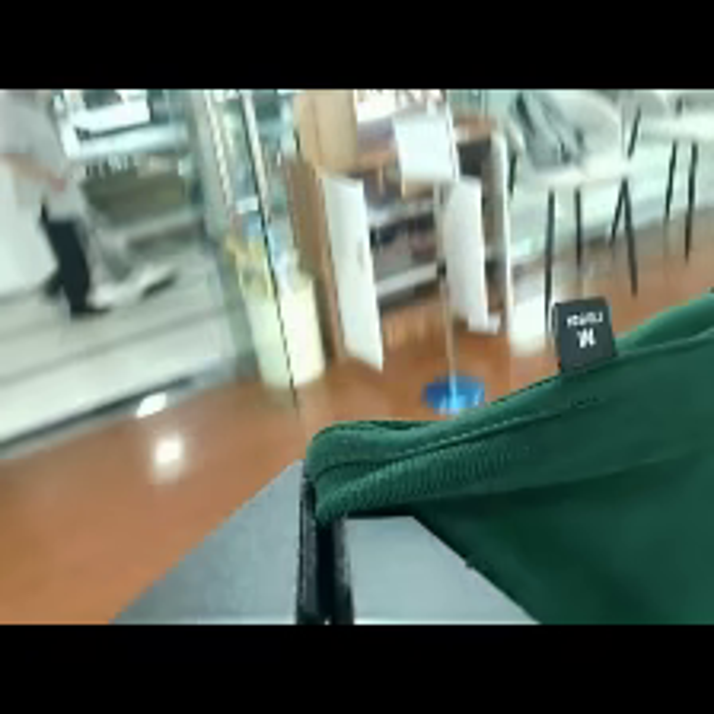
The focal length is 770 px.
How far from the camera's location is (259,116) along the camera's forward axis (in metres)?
2.797

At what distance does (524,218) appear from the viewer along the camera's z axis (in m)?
3.405

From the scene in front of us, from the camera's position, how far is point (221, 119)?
9.382ft

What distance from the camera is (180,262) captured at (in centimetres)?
328.7

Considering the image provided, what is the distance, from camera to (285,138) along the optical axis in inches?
112.42

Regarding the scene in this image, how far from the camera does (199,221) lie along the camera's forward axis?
3.191 meters

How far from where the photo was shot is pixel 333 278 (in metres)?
3.051

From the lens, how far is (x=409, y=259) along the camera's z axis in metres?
3.176

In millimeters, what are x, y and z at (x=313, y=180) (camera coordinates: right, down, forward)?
(-70, -715, 2883)

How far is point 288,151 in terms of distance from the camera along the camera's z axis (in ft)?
9.437

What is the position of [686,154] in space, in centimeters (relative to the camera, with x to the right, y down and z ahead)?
(164.3, -100.0, 355.0)
